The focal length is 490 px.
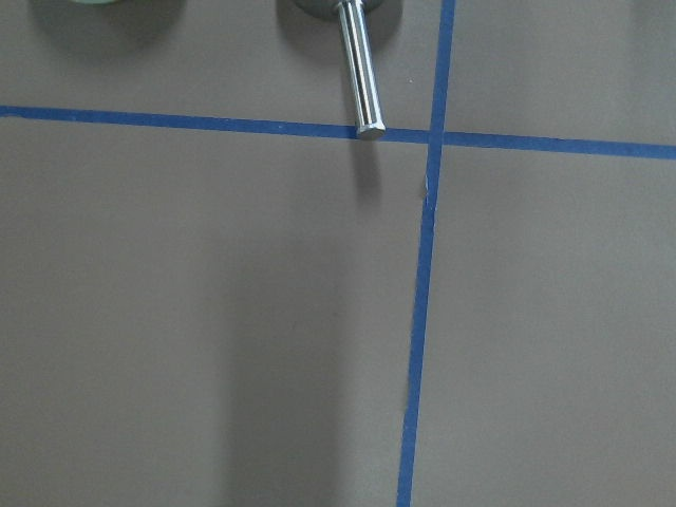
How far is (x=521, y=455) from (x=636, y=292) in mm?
142

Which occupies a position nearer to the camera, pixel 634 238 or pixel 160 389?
pixel 634 238

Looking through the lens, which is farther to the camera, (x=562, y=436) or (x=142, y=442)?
(x=142, y=442)

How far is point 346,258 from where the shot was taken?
36.6 centimetres

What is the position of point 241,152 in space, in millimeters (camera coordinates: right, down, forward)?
(-76, -77, 377)

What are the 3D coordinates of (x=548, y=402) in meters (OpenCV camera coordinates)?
(0.150, 0.108, 0.349)

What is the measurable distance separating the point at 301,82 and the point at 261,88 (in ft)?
0.103

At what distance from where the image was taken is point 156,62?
0.386 metres

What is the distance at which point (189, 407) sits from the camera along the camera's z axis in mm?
374

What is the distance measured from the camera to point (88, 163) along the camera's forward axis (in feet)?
1.276

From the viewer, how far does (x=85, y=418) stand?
0.382m

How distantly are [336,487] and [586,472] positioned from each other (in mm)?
179

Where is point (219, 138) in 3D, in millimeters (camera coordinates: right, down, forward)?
(-93, -88, 379)

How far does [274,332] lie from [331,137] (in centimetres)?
15.4

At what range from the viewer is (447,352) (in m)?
0.357

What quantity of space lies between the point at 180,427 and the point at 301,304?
0.133 meters

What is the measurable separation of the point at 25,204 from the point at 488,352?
38.0cm

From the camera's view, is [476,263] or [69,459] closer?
[476,263]

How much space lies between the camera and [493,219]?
1.171ft

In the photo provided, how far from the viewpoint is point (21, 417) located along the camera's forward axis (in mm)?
387

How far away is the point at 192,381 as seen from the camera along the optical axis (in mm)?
375
